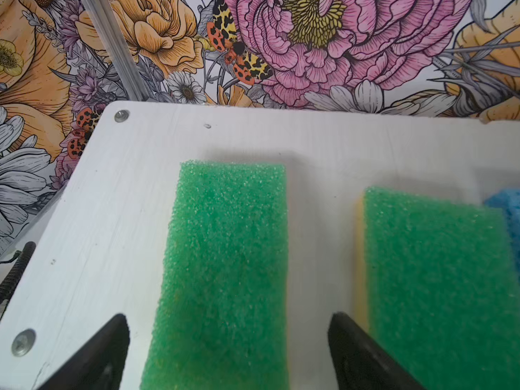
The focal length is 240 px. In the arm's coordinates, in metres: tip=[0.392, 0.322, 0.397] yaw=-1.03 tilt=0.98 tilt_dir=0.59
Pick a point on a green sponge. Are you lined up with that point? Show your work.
Green sponge: pixel (220, 333)
Where the gripper would land if it went straight down: (229, 327)
Gap right in the picture ≈ -0.005 m
Gap up in the picture ≈ -0.002 m
Picture right, in the arm's axes = (cos(yaw), sin(yaw)) = (cos(-1.03), sin(-1.03)) = (0.515, -0.857)
Picture up, in the arm's axes = (-sin(yaw), cos(yaw)) = (0.857, 0.515)
Move = gap right × picture right + gap up × picture up = -0.005 × (0.515, -0.857) + (-0.002) × (0.857, 0.515) = (-0.004, 0.003) m
New position = tip + move = (0.392, 0.322) + (-0.004, 0.003) = (0.388, 0.325) m
Distance to move = √((-0.004)² + 0.003²) = 0.005 m
Lined up (within 0.02 m)? 0.005 < 0.02, so yes
